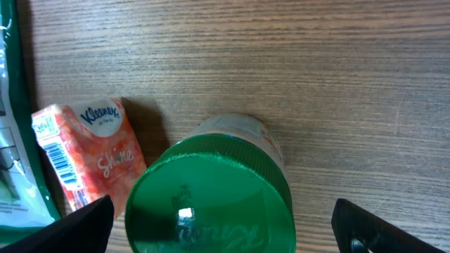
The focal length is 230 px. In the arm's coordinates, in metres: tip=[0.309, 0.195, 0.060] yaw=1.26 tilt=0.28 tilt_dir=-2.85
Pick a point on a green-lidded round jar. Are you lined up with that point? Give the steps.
Green-lidded round jar: at (209, 202)
Going straight down, the gripper lands at: (222, 209)
Error right in the image ≈ -0.002 m
Error up in the image ≈ 0.010 m
Image right, in the arm's axes = (cos(yaw), sin(yaw)) = (cos(1.26), sin(1.26)) = (0.306, 0.952)
Image up, in the arm's axes = (-sin(yaw), cos(yaw)) = (-0.952, 0.306)
Move = error right * image right + error up * image up = -0.002 * (0.306, 0.952) + 0.010 * (-0.952, 0.306) = (-0.010, 0.001) m
Target = tip + move = (0.309, 0.195) + (-0.010, 0.001) = (0.299, 0.196) m
Length of the move = sqrt((-0.010)^2 + 0.001^2) = 0.010 m
Lined up (within 0.02 m)? 0.010 < 0.02, so yes
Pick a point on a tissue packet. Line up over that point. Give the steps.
Tissue packet: at (83, 130)
Going straight down, the gripper lands at: (222, 209)
Error right in the image ≈ -0.084 m
Error up in the image ≈ 0.025 m
Image right, in the arm's axes = (cos(yaw), sin(yaw)) = (cos(1.26), sin(1.26)) = (0.306, 0.952)
Image up, in the arm's axes = (-sin(yaw), cos(yaw)) = (-0.952, 0.306)
Move = error right * image right + error up * image up = -0.084 * (0.306, 0.952) + 0.025 * (-0.952, 0.306) = (-0.050, -0.072) m
Target = tip + move = (0.309, 0.195) + (-0.050, -0.072) = (0.259, 0.123) m
Length of the move = sqrt((-0.050)^2 + (-0.072)^2) = 0.088 m
Lined up before the move (within 0.02 m)? 0.088 >= 0.02, so no
